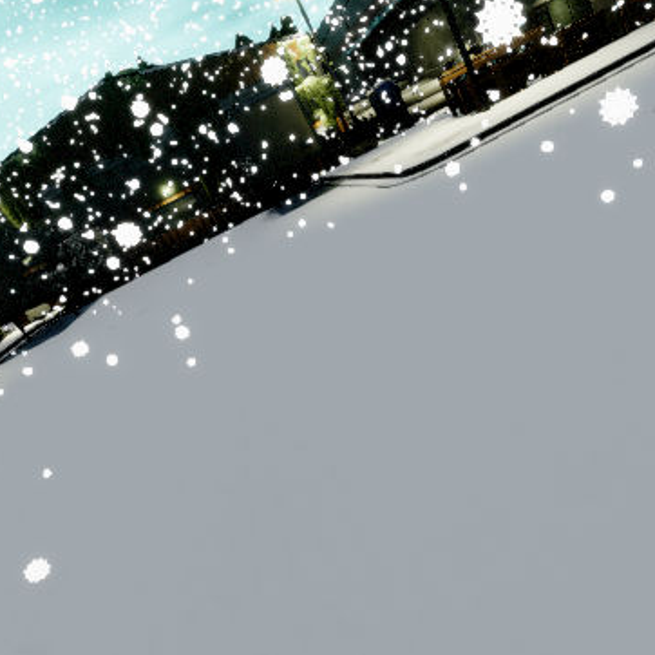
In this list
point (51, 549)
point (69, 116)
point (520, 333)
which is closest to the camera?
point (520, 333)

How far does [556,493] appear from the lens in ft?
9.13

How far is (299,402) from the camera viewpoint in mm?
5374

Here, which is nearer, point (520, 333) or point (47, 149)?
point (520, 333)

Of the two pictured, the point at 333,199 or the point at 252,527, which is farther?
the point at 333,199

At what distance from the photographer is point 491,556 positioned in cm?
264

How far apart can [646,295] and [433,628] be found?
285cm

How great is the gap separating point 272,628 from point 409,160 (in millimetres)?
15318

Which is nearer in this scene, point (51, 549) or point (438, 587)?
point (438, 587)

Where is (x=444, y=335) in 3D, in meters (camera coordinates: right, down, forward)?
(1.05, 0.07, 5.12)

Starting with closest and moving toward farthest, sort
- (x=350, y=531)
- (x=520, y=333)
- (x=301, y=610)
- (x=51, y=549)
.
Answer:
(x=301, y=610) < (x=350, y=531) < (x=520, y=333) < (x=51, y=549)

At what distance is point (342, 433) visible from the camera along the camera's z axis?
4.42m

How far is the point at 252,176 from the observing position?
95.6 ft

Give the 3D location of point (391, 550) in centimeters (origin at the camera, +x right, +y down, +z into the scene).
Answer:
(34, 116, 302)

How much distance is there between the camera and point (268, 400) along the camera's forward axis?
19.0 ft

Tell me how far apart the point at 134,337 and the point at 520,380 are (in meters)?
11.0

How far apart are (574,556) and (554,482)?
485mm

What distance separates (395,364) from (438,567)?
8.04ft

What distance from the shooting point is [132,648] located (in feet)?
11.1

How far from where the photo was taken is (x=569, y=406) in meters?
3.33

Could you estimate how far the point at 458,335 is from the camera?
4.96 meters

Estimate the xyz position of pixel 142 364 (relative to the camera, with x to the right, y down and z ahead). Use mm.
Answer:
(-3172, 638, 10256)

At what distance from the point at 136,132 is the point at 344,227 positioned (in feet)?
87.1
